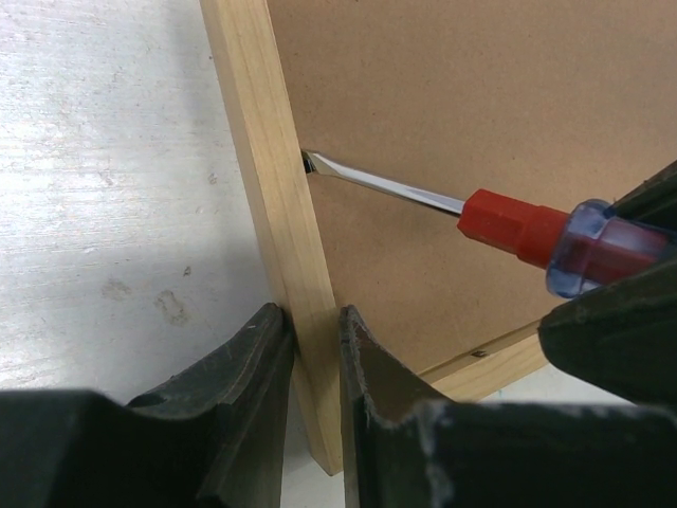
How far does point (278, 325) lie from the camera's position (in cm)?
11.9

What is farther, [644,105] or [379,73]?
[644,105]

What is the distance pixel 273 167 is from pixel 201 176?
0.079ft

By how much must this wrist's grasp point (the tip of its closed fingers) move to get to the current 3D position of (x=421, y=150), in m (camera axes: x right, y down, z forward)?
(0.039, -0.056, 0.018)

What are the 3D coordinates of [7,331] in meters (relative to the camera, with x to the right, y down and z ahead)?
(-0.087, 0.021, 0.117)

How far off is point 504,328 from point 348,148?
102 mm

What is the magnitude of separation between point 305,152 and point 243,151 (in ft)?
0.07

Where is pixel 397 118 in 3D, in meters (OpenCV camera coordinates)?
(0.020, -0.047, 0.161)

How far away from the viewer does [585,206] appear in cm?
8.2

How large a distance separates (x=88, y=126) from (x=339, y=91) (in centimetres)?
7.6

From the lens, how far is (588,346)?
0.08m

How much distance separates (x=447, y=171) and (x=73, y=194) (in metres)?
0.12

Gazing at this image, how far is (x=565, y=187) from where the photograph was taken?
20.4 cm

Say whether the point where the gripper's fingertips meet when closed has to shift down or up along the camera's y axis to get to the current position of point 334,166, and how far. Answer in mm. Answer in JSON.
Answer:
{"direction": "up", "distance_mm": 47}

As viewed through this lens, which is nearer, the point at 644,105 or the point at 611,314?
the point at 611,314

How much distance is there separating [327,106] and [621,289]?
105mm

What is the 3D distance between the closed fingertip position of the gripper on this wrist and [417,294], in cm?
4.4

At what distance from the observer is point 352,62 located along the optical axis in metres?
0.15

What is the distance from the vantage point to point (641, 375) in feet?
0.23

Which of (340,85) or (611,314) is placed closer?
(611,314)

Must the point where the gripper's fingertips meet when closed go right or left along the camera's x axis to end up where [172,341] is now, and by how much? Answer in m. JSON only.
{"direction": "left", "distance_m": 0.041}

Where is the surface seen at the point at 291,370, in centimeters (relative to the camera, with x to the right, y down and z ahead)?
(-1.4, 3.4, 13.3)

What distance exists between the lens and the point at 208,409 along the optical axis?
63 millimetres

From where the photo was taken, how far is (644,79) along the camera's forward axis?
229 millimetres

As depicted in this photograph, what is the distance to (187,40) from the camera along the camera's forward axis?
0.14 m

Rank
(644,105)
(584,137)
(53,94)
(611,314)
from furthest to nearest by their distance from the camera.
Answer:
(644,105) → (584,137) → (53,94) → (611,314)

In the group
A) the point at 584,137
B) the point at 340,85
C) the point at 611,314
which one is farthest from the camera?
the point at 584,137
